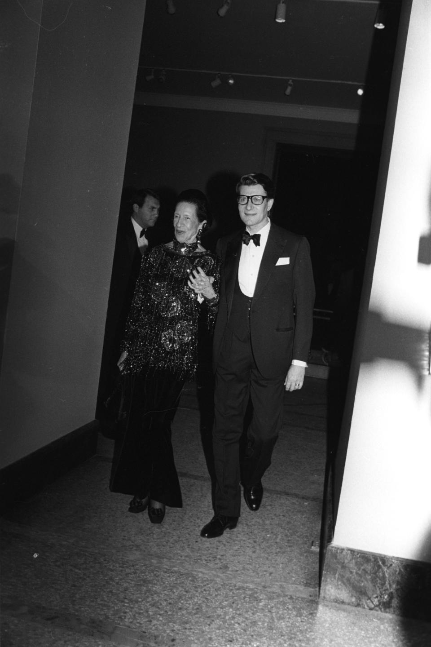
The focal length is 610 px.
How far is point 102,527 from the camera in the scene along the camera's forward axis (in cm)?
291

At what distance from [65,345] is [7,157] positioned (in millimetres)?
1161

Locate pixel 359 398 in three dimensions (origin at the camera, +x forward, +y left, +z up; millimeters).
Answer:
(2406, -573, -297)

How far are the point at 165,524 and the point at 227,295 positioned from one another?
1.19m

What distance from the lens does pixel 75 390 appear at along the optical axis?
11.9 ft

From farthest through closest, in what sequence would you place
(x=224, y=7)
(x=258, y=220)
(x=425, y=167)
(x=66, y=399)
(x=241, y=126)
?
(x=241, y=126) → (x=224, y=7) → (x=66, y=399) → (x=258, y=220) → (x=425, y=167)

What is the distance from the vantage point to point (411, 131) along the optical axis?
7.59ft

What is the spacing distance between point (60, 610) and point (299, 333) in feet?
5.33

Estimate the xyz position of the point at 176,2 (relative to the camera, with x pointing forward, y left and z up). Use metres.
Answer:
(5.64, 0.37, 2.98)

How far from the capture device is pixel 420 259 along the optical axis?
7.62 ft

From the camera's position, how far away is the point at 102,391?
5.10 metres

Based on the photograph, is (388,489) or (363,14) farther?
(363,14)

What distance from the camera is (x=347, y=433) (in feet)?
9.61

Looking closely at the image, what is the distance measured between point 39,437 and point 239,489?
110 centimetres

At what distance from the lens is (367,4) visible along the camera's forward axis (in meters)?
5.23

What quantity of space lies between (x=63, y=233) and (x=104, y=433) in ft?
5.68

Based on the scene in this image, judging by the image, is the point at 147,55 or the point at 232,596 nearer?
the point at 232,596

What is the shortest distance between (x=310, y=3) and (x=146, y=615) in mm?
5135

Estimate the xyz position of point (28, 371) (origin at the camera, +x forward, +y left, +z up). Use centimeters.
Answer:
(302, 93, -24)

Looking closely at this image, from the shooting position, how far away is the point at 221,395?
308 cm

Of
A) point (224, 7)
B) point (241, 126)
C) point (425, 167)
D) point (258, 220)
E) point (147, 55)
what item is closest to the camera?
point (425, 167)

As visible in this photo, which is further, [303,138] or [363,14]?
[303,138]

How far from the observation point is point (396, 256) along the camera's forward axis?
2352 mm
